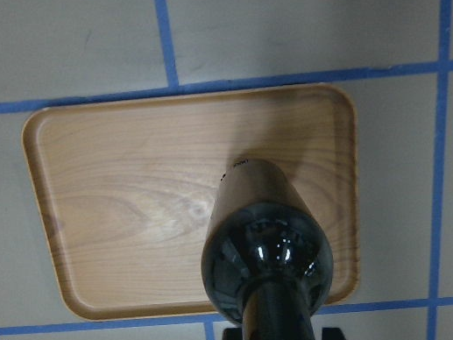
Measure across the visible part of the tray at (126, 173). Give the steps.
Real size ≈ 22.4 cm
Opposite edges: (186, 96), (203, 312)
Size in the image = √((203 − 186)² + (312 − 96)²) = 217 px
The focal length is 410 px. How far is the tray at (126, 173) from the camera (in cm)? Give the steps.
Depth = focal length × real size / size in the image = 410 × 22.4 / 217 = 42.3 cm
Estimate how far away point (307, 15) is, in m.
0.349
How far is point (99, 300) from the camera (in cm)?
43.2
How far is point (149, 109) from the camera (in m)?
0.373
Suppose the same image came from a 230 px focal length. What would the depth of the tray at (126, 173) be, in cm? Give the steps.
Depth = focal length × real size / size in the image = 230 × 22.4 / 217 = 23.7 cm
